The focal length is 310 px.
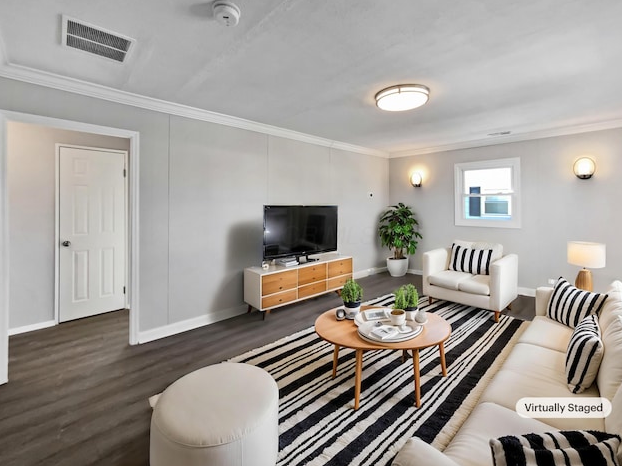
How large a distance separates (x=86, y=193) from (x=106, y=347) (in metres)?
1.96

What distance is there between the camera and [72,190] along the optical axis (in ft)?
12.4

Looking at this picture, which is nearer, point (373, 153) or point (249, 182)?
point (249, 182)

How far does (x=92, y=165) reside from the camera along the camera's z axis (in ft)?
12.9

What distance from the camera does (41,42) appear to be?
2090 millimetres

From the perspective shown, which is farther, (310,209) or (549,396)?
(310,209)

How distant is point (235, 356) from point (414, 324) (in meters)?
1.64

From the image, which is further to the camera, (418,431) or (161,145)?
(161,145)

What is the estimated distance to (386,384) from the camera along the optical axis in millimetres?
2412

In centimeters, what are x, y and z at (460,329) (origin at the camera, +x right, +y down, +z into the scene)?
(165, 107, 344)

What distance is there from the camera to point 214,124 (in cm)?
371

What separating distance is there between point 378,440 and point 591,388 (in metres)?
1.18

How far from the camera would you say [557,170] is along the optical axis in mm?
4463

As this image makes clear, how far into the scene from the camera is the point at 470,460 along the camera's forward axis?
1205 millimetres

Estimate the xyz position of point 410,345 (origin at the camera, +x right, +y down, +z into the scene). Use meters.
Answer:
(0.68, 0.77, 2.13)

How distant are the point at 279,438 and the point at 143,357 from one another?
1716 mm

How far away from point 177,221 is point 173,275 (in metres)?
0.60

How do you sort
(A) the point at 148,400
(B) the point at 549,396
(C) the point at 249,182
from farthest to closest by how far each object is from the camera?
(C) the point at 249,182, (A) the point at 148,400, (B) the point at 549,396

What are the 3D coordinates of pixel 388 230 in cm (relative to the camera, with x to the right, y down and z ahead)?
(149, -5, 601)

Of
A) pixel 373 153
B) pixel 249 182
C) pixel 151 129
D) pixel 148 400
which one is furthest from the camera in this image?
pixel 373 153

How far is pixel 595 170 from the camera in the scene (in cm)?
417

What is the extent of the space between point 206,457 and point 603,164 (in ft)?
17.9

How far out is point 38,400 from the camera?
2.26 metres
